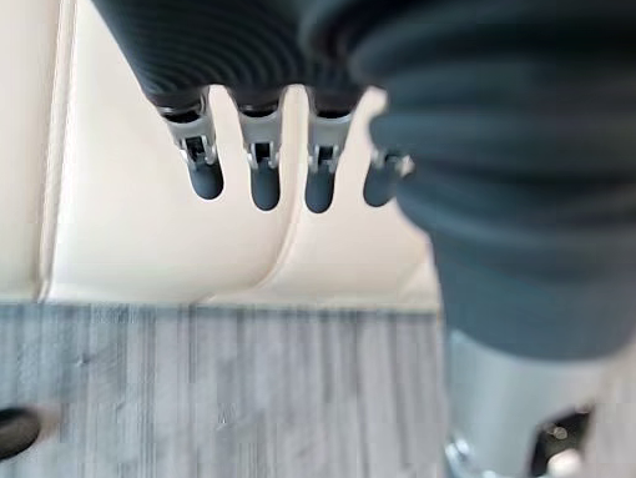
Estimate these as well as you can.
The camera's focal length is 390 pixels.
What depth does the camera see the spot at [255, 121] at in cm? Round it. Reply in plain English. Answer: From where the picture was taken, the spot at [255, 121] is about 16cm away.
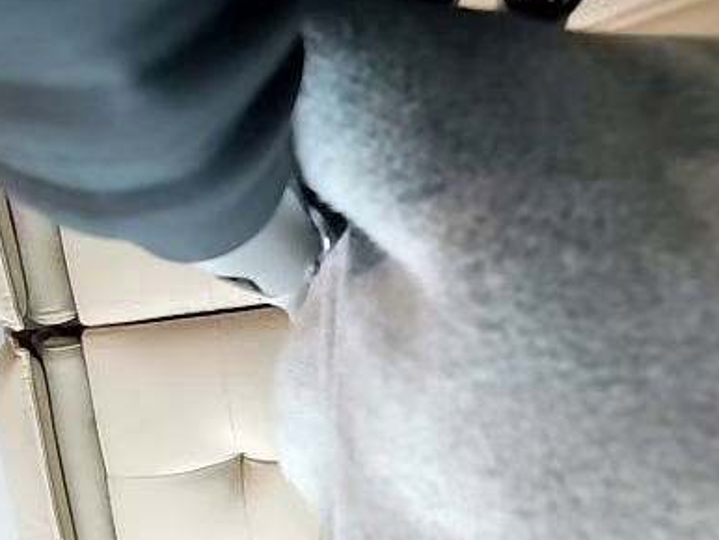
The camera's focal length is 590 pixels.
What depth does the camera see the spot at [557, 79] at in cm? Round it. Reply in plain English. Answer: From where the picture was taken, the spot at [557, 79] is about 9cm away.
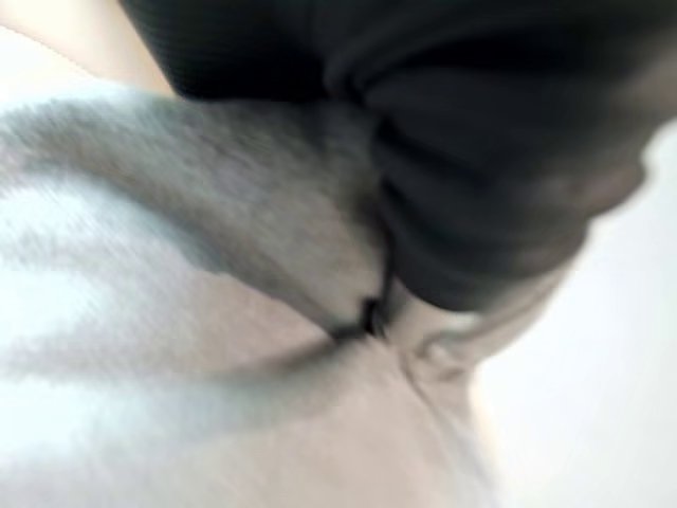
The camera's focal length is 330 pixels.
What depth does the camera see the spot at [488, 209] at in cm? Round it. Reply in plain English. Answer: From where the picture was taken, the spot at [488, 209] is about 6cm away.
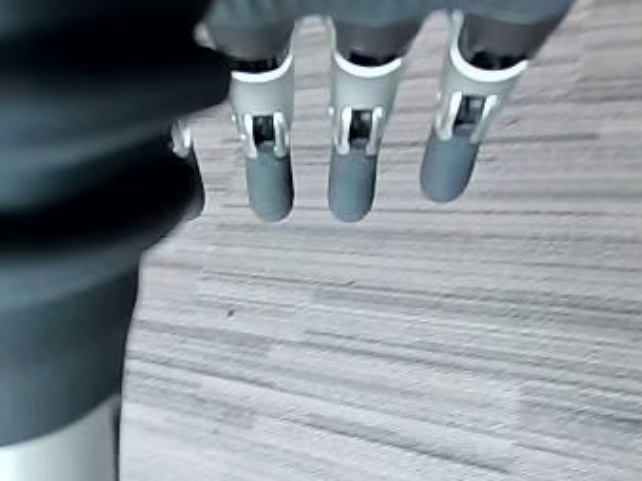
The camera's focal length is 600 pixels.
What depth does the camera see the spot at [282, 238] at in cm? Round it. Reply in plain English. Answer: From where the picture was taken, the spot at [282, 238] is about 80cm away.
